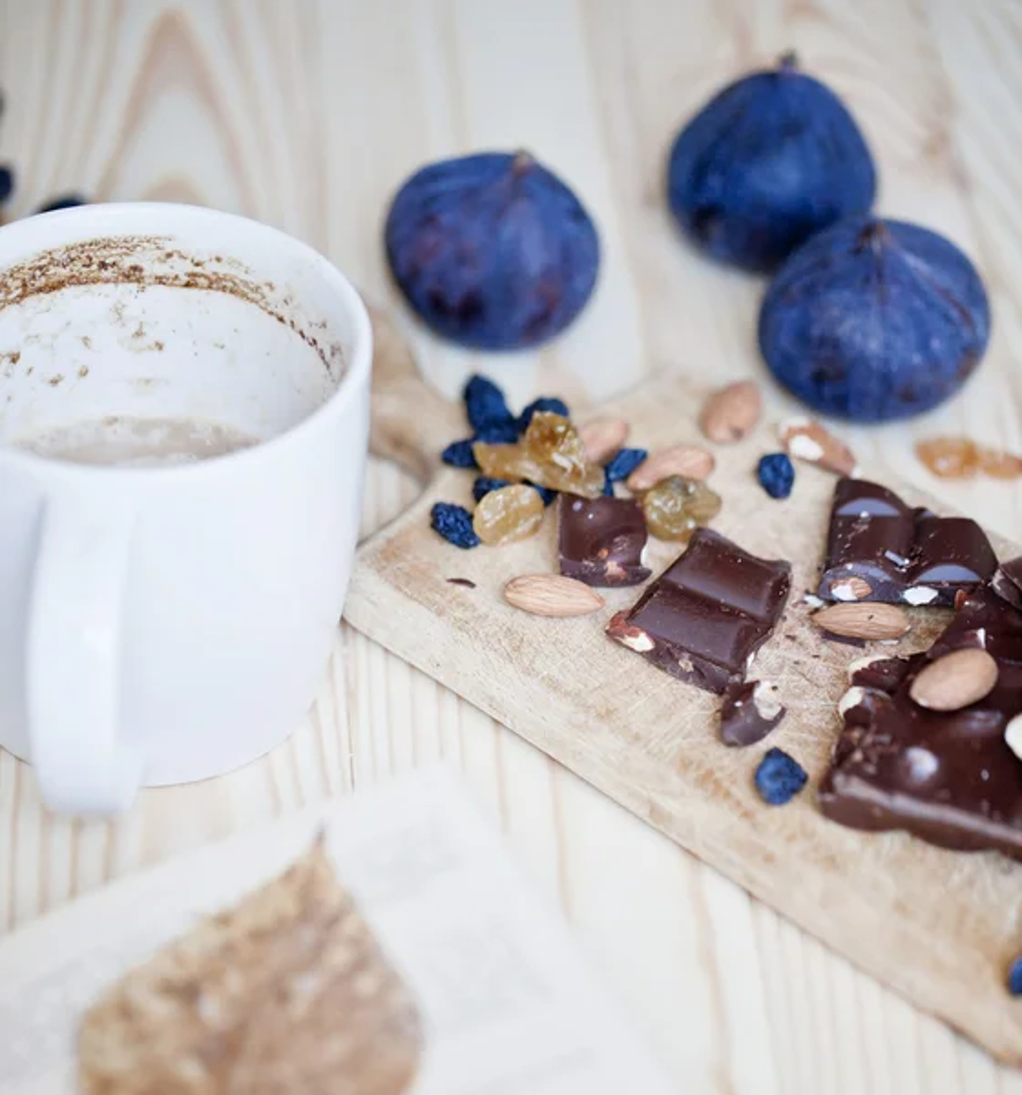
true distance the mug handle @ [81, 656] to the broken chocolate square @ [707, 612] = 5.8 inches
estimated 3D distance, the almond @ [552, 595] to the golden raisin @ [544, 458] = 1.8 inches
farther one between the mug handle and the spot at [1015, 404] = the spot at [1015, 404]
farther one between the spot at [933, 427] and the broken chocolate square @ [707, 612] = the spot at [933, 427]
